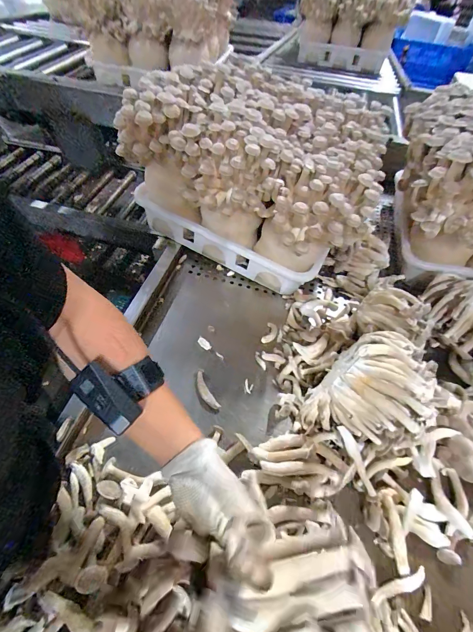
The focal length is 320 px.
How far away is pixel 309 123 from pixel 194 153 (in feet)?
0.90

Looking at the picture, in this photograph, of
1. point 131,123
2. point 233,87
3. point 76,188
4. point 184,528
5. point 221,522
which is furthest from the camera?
point 76,188

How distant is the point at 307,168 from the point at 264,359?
33.9 cm

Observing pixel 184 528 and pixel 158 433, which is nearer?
pixel 158 433

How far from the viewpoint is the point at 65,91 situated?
1.20 metres

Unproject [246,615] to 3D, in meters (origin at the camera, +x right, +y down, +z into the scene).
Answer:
(0.008, 0.251, 0.273)

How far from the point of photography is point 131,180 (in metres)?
2.10

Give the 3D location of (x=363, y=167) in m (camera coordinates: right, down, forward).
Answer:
(0.230, -0.268, 0.568)

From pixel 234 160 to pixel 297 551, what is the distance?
1.690ft

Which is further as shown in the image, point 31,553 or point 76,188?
point 76,188

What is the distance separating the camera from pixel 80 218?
1835 millimetres

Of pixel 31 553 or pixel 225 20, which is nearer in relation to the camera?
pixel 31 553

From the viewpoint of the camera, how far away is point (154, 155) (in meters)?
0.59

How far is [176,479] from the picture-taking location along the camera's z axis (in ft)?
1.08

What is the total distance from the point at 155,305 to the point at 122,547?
42.1cm

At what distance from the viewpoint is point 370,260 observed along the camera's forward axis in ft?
2.42

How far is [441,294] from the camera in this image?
648mm

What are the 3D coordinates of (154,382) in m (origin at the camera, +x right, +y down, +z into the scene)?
(-0.090, 0.072, 0.346)

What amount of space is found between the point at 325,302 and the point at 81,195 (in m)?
2.08

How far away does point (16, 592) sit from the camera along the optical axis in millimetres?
350

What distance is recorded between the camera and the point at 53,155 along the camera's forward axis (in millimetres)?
2028

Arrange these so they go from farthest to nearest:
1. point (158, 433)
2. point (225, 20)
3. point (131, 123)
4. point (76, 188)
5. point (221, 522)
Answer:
point (76, 188)
point (225, 20)
point (131, 123)
point (158, 433)
point (221, 522)

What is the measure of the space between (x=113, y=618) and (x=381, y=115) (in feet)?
3.23
